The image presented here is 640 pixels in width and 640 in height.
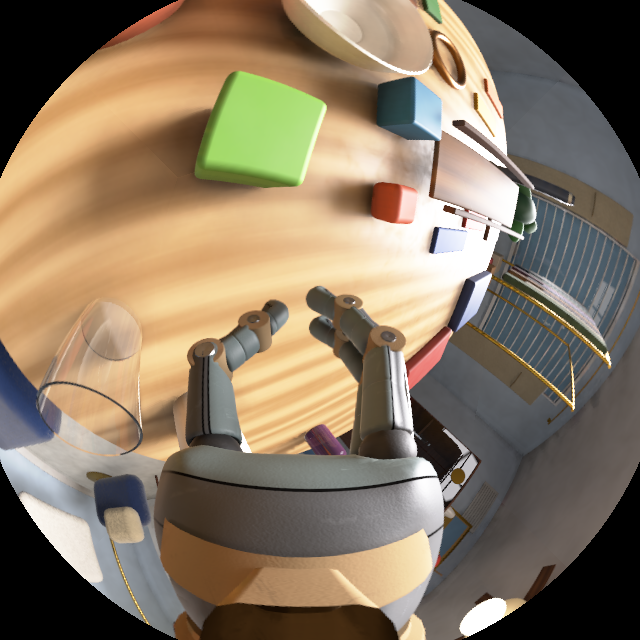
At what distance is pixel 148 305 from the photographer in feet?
0.401

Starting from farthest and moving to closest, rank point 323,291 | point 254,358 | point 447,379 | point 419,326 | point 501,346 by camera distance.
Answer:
1. point 447,379
2. point 501,346
3. point 419,326
4. point 254,358
5. point 323,291

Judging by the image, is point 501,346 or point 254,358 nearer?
point 254,358

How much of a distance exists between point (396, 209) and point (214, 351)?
0.596 feet

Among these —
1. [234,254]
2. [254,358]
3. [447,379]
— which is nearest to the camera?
[234,254]

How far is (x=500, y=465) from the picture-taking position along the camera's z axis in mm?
1868

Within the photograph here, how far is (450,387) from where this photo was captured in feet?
10.448

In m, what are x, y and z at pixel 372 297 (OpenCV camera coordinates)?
(0.069, -0.029, 0.269)

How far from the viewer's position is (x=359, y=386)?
0.087m

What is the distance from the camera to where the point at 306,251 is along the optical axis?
0.180 m

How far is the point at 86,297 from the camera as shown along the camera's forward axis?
8.5 centimetres

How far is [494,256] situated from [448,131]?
2.384 m

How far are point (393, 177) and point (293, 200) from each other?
12.3cm

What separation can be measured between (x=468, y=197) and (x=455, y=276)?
25.5 centimetres

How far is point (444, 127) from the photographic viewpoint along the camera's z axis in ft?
0.562

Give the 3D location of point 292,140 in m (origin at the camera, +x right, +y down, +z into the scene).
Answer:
(-0.013, -0.087, 0.075)

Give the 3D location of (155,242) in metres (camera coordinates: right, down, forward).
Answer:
(-0.111, -0.052, 0.106)

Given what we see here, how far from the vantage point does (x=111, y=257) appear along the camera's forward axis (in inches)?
3.48

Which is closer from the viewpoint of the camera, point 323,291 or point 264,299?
point 323,291

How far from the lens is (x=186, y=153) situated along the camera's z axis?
8.5cm

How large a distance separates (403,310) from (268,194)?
0.927 feet

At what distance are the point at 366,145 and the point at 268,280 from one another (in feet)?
0.522
